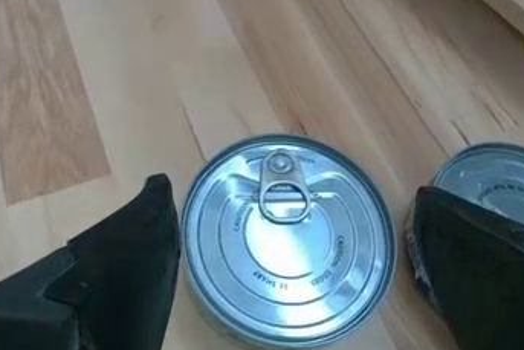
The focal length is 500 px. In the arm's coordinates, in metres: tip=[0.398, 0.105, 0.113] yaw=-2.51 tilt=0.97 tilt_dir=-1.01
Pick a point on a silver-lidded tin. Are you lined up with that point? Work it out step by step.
Silver-lidded tin: at (289, 243)
Spot straight below the gripper: (264, 303)
Gap right in the image ≈ 0.009 m
Gap up in the image ≈ 0.023 m
Image right, in the arm's axes = (cos(yaw), sin(yaw)) = (cos(-2.51), sin(-2.51)) = (-0.807, -0.590)
Image up, in the arm's axes = (-sin(yaw), cos(yaw)) = (0.590, -0.807)
Move = gap right * image right + gap up * image up = 0.009 * (-0.807, -0.590) + 0.023 * (0.590, -0.807) = (0.006, -0.024) m
Target = tip + move = (0.398, 0.105) + (0.006, -0.024) = (0.404, 0.081) m
Length of the move = sqrt(0.006^2 + (-0.024)^2) = 0.025 m
Lined up (within 0.02 m)? 0.025 >= 0.02, so no
